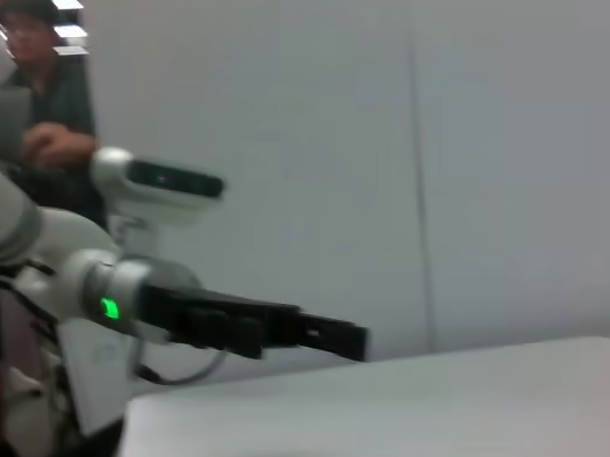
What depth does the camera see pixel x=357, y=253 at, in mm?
925 millimetres.
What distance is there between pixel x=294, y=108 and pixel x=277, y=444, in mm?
438 millimetres.
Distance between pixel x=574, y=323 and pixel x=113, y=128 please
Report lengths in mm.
650 millimetres.
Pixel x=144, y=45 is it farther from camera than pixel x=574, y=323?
No.
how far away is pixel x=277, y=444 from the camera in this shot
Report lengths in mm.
614 millimetres.
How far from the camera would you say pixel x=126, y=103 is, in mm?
840 millimetres.
